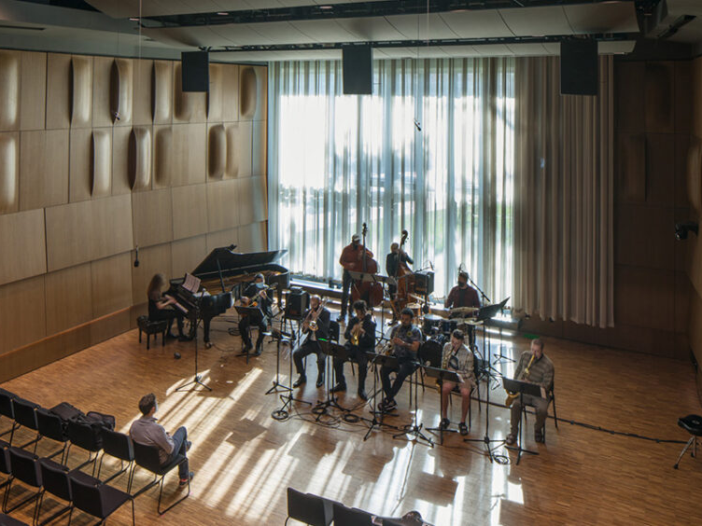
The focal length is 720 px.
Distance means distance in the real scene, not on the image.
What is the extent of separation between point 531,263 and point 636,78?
3.42m

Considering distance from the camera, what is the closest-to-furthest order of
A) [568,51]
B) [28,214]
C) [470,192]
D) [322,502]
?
1. [322,502]
2. [568,51]
3. [28,214]
4. [470,192]

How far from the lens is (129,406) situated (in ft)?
32.0

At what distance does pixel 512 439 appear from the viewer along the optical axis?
8589 mm

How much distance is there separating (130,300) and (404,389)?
5.43 meters

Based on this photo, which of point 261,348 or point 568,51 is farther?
point 261,348

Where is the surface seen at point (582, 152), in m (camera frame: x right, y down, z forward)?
(3.79, -1.82, 11.89)

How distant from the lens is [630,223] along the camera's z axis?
11.7 meters

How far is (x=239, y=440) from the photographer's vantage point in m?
8.80

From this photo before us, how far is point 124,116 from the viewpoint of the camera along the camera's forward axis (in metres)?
12.1

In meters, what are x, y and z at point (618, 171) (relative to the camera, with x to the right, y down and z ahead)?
(4.31, -1.48, 11.68)

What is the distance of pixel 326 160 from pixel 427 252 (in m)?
2.93

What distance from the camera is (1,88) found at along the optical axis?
9.97 metres

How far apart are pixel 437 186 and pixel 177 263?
201 inches

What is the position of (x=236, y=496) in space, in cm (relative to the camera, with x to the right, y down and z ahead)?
(-119, 243, 753)

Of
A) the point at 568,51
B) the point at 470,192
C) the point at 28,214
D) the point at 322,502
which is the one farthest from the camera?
the point at 470,192

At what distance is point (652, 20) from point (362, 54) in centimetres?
378

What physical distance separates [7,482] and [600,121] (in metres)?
9.74

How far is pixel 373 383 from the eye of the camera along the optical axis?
10210mm

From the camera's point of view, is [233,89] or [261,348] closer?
[261,348]

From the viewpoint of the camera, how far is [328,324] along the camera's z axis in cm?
1028

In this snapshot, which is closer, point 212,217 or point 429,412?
point 429,412

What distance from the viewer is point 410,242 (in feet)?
45.7
